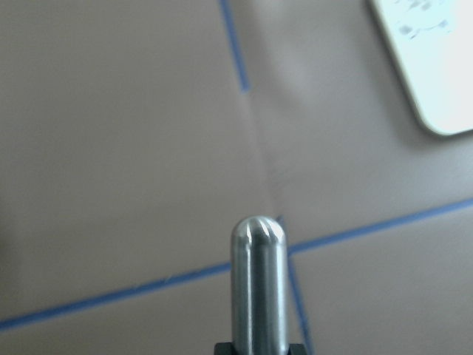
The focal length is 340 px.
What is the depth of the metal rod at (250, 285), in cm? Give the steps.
Actual span: about 2.0 cm
Edges: (231, 285), (285, 285)
Span in the image = 285 - 231 = 54 px
Distance from the camera = focal length * actual span / span in the image = 340 * 2.0 / 54 = 12.6 cm
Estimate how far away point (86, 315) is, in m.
0.328
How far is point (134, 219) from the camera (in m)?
0.357
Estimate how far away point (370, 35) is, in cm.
45.8
